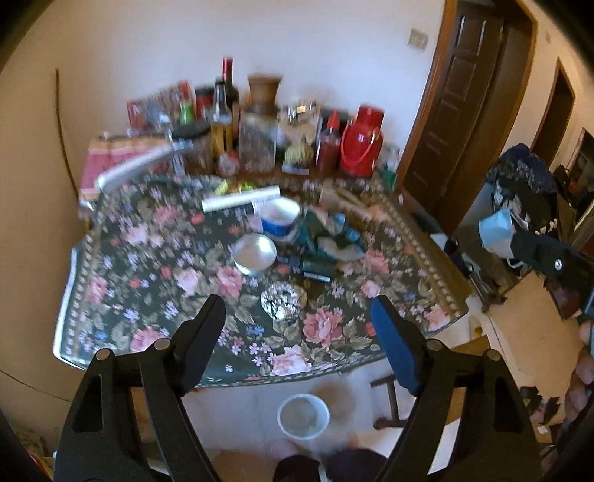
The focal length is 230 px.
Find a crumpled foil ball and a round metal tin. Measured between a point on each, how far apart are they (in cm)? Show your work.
Crumpled foil ball: pixel (280, 299), depth: about 29.7 cm
Round metal tin: pixel (254, 254), depth: about 37.4 cm
Offset across the image: about 7.3 cm
Depth offset = 37.4 - 29.7 = 7.7 cm
Total distance = sqrt(offset across the image^2 + depth offset^2) = sqrt(7.3^2 + 7.7^2) = 10.6 cm
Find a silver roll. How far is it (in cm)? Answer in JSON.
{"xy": [241, 199], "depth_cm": 42.5}
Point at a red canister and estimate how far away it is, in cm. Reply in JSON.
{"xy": [362, 141], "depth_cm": 50.7}
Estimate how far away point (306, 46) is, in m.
0.55
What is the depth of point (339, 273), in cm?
37.4
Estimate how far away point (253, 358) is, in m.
0.27
